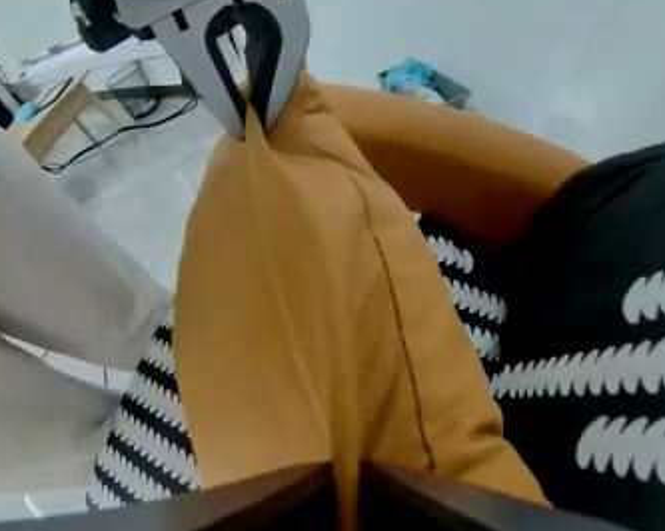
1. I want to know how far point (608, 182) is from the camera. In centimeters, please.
28.4 centimeters
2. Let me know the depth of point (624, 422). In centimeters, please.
15.8 centimeters
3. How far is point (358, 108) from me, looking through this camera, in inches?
16.2 inches
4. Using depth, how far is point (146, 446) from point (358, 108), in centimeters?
60.9 centimeters
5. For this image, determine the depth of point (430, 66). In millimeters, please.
857 millimeters
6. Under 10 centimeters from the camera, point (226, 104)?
no
